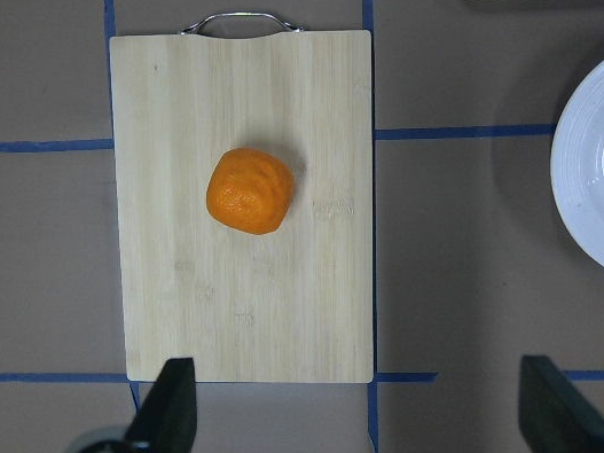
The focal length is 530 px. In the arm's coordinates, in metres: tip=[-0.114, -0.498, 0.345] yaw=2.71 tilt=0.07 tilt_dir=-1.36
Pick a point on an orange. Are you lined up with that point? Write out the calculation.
Orange: pixel (250, 190)
Going straight down, the gripper lands at: (343, 219)
Error right in the picture: about -0.075 m
Error up in the picture: about 0.034 m
Picture right, in the arm's axes = (cos(yaw), sin(yaw)) = (cos(2.71), sin(2.71)) = (-0.908, 0.418)
Picture up, in the arm's axes = (-sin(yaw), cos(yaw)) = (-0.418, -0.908)
Move = error right * picture right + error up * picture up = -0.075 * (-0.908, 0.418) + 0.034 * (-0.418, -0.908) = (0.054, -0.062) m
New position = tip + move = (-0.114, -0.498) + (0.054, -0.062) = (-0.060, -0.560) m
Distance to move = sqrt(0.054^2 + (-0.062)^2) = 0.082 m
Lined up (within 0.02 m)? 0.082 >= 0.02, so no
